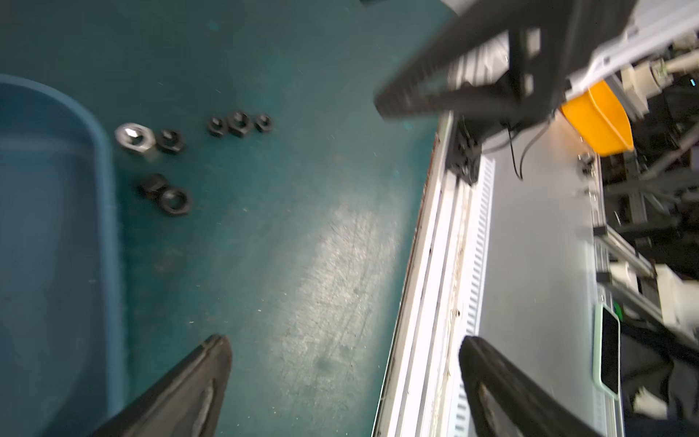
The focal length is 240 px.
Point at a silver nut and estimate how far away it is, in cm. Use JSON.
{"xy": [134, 135], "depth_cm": 21.9}
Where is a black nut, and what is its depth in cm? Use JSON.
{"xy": [239, 122], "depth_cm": 26.4}
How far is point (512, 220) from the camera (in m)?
0.461
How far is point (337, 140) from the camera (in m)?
0.321
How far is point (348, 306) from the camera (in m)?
0.283
